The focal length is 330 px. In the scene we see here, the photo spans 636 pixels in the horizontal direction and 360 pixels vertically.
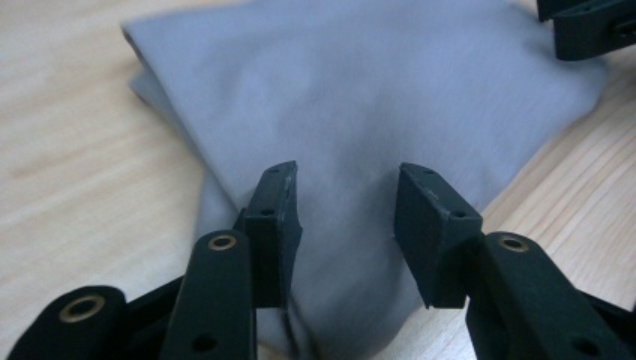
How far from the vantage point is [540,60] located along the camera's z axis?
168mm

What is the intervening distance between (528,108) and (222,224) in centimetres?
14.4

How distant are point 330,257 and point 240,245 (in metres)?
0.041

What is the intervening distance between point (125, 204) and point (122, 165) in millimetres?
22

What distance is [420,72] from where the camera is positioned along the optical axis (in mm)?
164

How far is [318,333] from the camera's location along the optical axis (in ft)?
0.309

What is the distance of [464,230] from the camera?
0.072 metres

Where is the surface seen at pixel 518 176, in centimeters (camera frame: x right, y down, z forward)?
(9.9, -0.2, 16.0)

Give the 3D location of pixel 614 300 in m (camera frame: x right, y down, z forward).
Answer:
(0.118, 0.048, 0.129)

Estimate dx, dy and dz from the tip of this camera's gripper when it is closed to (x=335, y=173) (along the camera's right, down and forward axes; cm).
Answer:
(-0.3, -1.0, 1.1)

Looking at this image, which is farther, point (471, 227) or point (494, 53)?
point (494, 53)

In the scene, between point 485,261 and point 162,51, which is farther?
point 162,51

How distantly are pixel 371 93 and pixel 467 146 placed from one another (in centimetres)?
5.0

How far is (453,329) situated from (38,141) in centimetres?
20.3

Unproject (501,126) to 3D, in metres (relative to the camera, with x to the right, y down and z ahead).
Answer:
(0.082, -0.024, 0.145)

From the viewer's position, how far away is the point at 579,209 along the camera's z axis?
15.1 cm

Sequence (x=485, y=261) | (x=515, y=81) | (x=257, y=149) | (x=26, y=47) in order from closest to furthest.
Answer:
1. (x=485, y=261)
2. (x=257, y=149)
3. (x=515, y=81)
4. (x=26, y=47)

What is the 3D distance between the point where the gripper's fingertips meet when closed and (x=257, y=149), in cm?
4.3

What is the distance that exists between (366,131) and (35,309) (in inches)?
5.61

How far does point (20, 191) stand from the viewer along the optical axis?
0.465ft

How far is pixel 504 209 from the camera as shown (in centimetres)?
14.9

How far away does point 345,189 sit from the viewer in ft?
0.392

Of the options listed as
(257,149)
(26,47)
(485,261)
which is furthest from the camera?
(26,47)

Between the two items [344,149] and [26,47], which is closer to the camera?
[344,149]

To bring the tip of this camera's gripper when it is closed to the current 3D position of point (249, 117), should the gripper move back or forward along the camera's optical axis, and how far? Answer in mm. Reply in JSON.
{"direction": "forward", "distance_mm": 28}

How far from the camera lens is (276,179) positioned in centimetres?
9.1

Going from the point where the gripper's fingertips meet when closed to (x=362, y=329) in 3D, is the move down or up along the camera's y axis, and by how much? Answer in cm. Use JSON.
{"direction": "down", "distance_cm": 3.6}
